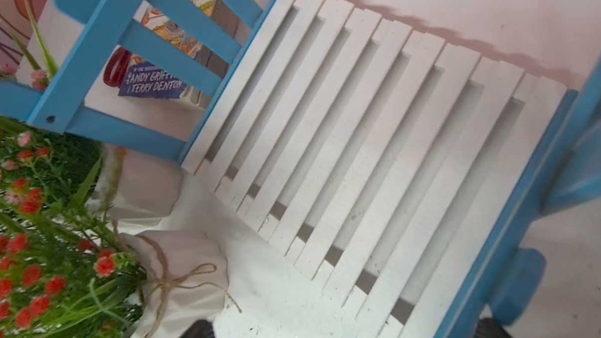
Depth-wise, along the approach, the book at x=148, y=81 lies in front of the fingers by 29.8 centimeters.
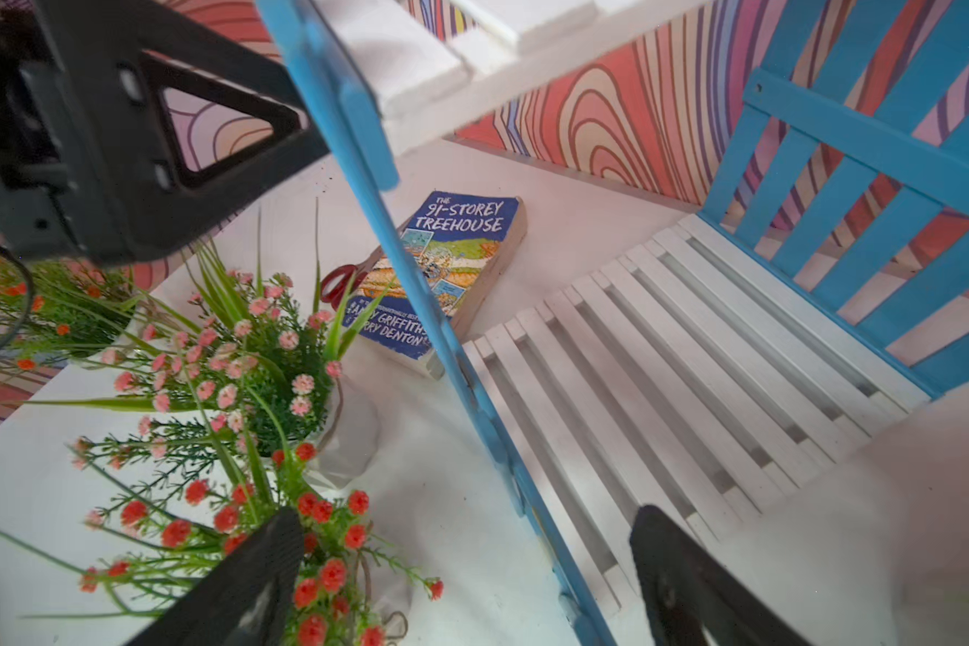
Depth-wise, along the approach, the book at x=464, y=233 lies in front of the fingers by 34.0 centimeters.
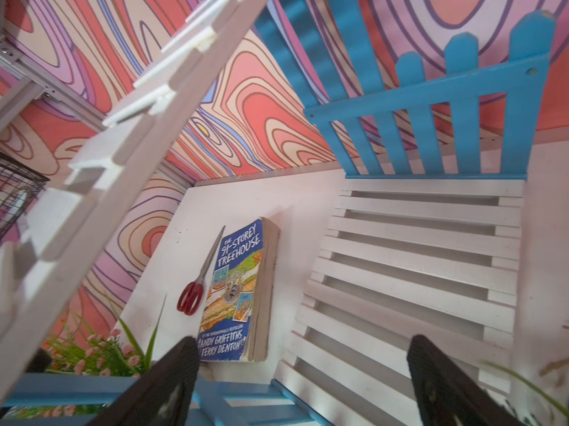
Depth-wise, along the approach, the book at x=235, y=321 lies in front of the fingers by 18.0 centimeters.
